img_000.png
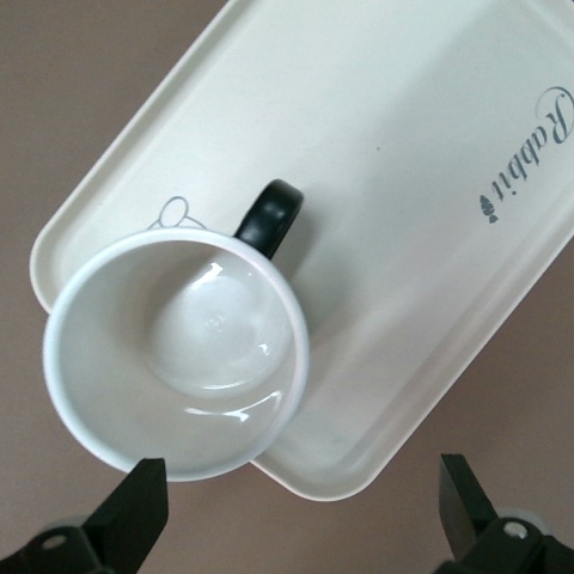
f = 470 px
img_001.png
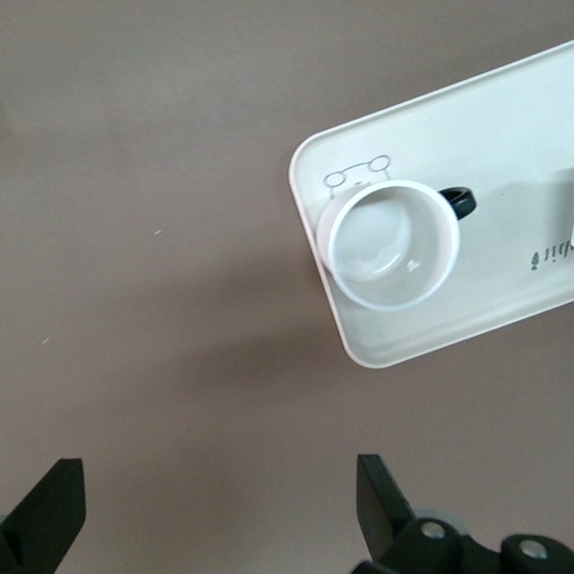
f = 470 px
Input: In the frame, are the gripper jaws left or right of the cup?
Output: left
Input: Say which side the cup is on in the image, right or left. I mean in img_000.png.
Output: left
